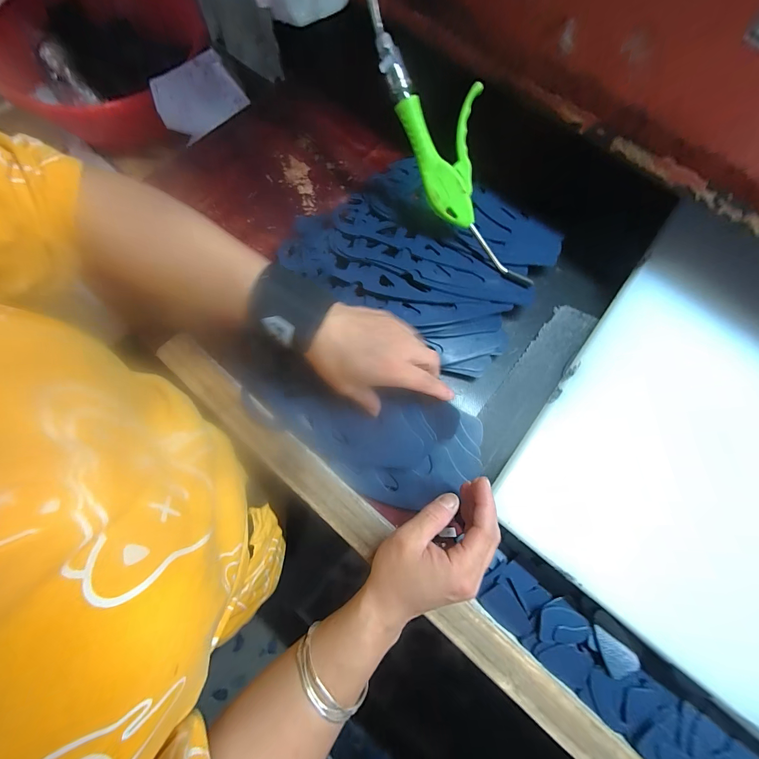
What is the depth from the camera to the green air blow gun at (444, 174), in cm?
33.3
